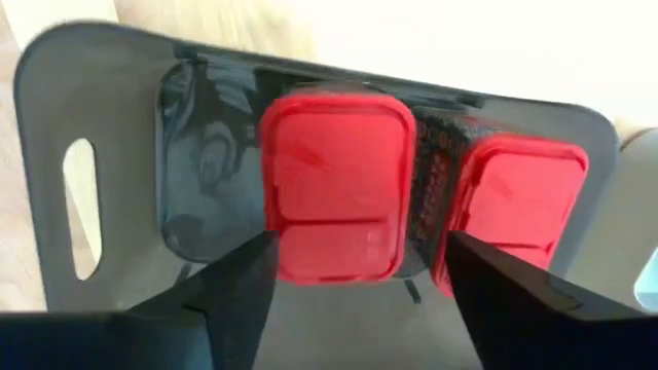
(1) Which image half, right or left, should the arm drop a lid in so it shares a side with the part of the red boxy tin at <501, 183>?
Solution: right
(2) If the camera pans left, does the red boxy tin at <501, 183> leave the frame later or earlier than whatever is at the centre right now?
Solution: earlier
